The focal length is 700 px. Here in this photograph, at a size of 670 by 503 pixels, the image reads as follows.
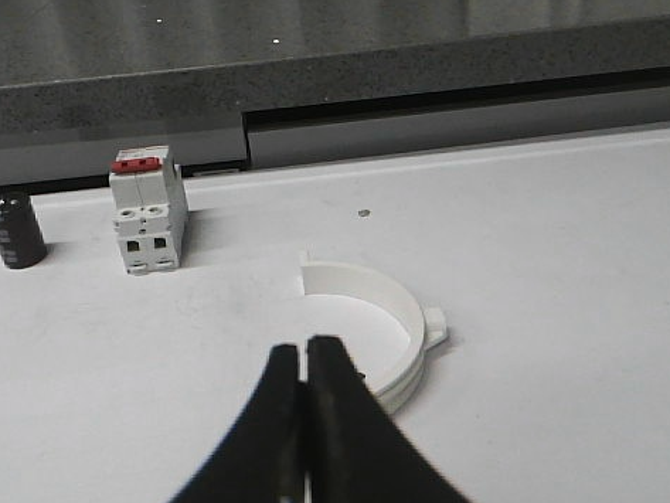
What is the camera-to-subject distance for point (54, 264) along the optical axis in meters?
0.482

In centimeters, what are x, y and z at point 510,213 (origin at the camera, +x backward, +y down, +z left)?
(-49.3, -2.7, -12.2)

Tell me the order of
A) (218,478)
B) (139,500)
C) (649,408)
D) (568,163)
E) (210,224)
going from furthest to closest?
1. (568,163)
2. (210,224)
3. (649,408)
4. (139,500)
5. (218,478)

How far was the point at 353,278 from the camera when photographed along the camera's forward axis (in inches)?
16.66

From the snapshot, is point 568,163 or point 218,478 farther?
point 568,163

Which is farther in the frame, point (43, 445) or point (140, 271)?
point (140, 271)

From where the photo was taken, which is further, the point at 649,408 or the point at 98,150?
the point at 98,150

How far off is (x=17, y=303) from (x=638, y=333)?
36.9 centimetres

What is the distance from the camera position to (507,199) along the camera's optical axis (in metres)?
0.510

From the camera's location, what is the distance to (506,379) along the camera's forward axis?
36.2 cm

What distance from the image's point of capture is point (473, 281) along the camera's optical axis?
1.415ft

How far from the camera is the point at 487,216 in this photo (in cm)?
49.1

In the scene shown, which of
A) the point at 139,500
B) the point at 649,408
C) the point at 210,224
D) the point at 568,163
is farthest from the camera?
the point at 568,163

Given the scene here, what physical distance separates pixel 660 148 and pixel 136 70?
1.348ft

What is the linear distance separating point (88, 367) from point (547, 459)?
243 millimetres

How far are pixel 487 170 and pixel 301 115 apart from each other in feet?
0.514

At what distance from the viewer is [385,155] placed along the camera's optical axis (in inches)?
22.99

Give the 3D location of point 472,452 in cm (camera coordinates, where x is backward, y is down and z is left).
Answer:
(-32.5, 9.0, -6.1)

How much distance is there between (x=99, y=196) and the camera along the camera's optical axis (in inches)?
22.18

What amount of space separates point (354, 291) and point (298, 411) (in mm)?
334

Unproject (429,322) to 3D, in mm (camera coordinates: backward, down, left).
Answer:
(-386, 38, -51)

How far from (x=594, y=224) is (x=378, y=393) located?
0.222 meters

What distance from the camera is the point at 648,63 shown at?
542mm
